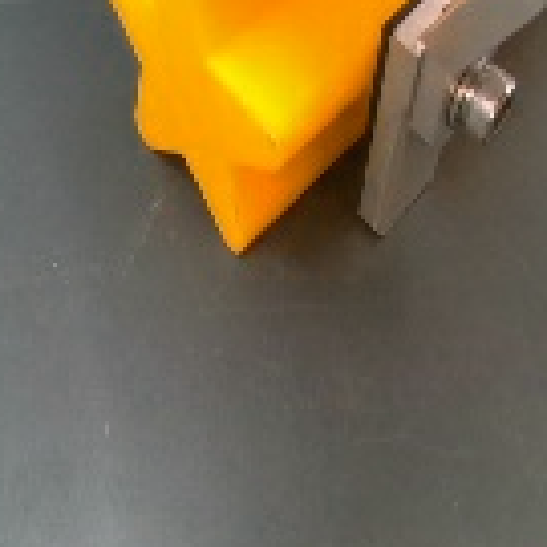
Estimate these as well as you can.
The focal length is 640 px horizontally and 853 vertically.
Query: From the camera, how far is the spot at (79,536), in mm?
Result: 106 millimeters
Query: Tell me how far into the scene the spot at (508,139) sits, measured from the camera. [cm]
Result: 15.0 centimeters
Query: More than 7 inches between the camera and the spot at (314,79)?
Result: No
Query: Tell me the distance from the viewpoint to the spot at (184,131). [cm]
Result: 12.7 centimeters
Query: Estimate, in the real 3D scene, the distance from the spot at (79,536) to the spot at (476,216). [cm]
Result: 9.4 centimeters
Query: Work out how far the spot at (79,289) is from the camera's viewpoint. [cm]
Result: 12.6 centimeters
